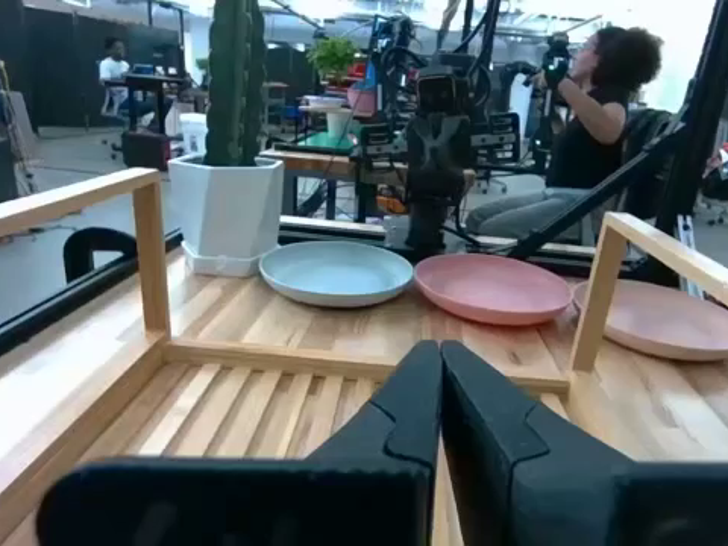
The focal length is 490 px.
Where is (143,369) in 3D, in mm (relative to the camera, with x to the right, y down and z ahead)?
(-185, 81, 425)

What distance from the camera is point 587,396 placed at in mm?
412

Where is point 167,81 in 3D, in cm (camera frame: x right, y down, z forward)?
(-183.6, -180.4, 474.9)

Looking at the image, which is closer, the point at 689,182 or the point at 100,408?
the point at 100,408

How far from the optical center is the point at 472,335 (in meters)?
0.537

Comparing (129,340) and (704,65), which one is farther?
(704,65)

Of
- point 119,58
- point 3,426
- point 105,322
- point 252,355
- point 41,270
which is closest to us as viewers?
point 3,426

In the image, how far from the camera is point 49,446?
32.3 centimetres

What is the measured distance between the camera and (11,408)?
0.382m

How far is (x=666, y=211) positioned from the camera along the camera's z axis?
0.687m

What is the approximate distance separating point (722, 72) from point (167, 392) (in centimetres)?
75.7

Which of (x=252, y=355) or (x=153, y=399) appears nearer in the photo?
(x=153, y=399)

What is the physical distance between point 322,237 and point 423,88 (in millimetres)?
310

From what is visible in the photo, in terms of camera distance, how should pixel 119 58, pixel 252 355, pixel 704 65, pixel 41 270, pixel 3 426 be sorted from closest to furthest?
pixel 3 426
pixel 252 355
pixel 704 65
pixel 41 270
pixel 119 58

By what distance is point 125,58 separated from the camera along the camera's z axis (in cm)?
485.5

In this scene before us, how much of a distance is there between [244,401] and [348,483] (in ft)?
1.293

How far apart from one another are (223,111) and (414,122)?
0.772ft

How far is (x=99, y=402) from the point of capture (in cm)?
37.1

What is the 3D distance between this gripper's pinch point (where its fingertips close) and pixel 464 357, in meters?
0.017

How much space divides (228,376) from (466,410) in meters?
0.393

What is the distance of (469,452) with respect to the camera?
0.076m

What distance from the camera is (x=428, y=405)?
2.83 inches

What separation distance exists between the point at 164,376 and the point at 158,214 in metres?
0.139

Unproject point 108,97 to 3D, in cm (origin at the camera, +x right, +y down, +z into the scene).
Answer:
(-252.8, -174.1, 505.4)

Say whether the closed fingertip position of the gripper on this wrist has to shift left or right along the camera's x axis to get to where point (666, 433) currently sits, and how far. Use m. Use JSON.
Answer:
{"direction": "right", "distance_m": 0.236}

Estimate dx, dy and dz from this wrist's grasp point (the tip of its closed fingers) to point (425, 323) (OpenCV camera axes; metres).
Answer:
(0.053, 0.038, 0.454)

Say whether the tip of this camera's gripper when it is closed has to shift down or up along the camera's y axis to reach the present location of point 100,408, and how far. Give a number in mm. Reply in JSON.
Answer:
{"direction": "down", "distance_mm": 80}
